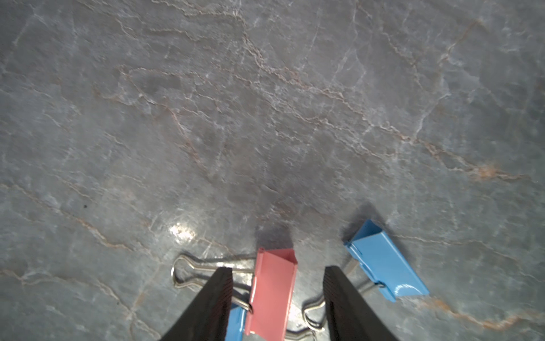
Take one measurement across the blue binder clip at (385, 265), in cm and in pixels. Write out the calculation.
Actual span ≈ 2.6 cm
Edge pixels: (369, 278), (401, 254)
Span in pixels = √((401 - 369)² + (278 - 254)²) = 40 px
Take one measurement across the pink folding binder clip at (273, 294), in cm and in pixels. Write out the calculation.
Actual span ≈ 2.6 cm
Edge pixels: (251, 290), (291, 297)
Span in pixels = √((291 - 251)² + (297 - 290)²) = 41 px
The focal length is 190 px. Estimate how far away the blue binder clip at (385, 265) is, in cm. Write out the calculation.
Depth = focal length × actual span / span in pixels = 190 × 2.6 / 40 = 12.3 cm
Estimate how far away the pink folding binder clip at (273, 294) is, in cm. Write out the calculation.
Depth = focal length × actual span / span in pixels = 190 × 2.6 / 41 = 12.0 cm
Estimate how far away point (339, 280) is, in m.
0.079
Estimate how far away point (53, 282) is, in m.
0.124
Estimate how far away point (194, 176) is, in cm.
12.8
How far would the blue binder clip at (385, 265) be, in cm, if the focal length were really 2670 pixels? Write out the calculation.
Depth = focal length × actual span / span in pixels = 2670 × 2.6 / 40 = 173.6 cm
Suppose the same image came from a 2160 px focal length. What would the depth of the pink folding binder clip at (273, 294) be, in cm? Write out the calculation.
Depth = focal length × actual span / span in pixels = 2160 × 2.6 / 41 = 137.0 cm
